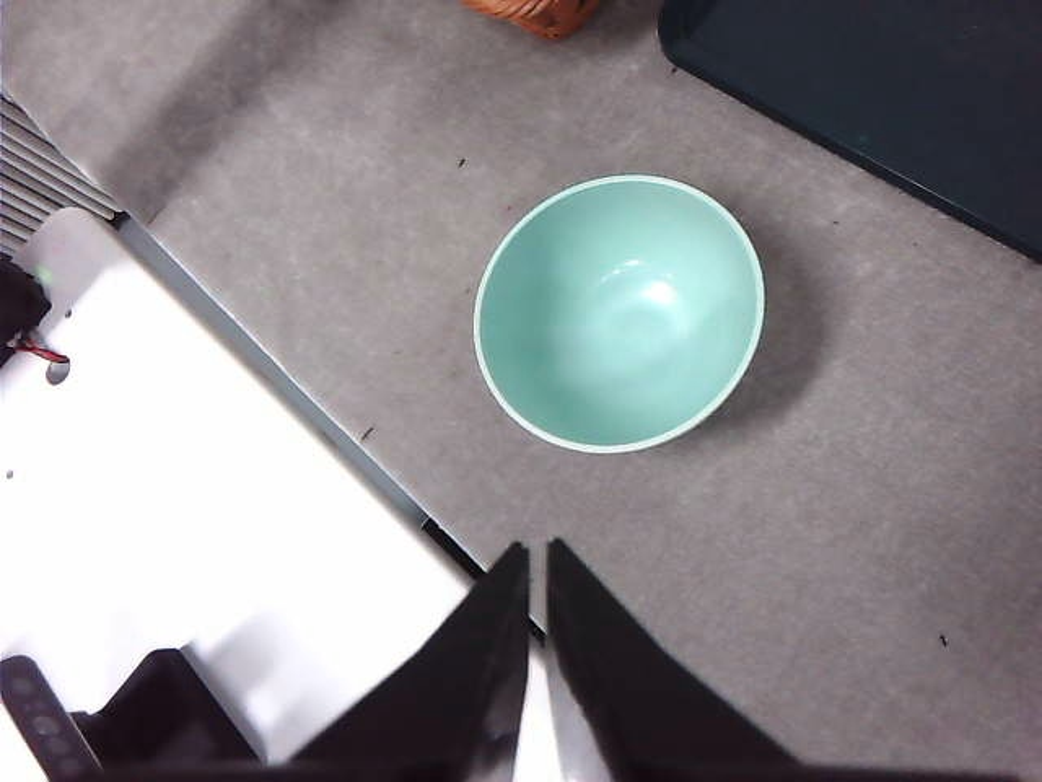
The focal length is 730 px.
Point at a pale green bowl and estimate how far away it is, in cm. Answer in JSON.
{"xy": [621, 305], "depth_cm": 35.2}
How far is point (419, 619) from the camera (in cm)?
35.0
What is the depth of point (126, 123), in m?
0.506
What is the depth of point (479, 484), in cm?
35.8
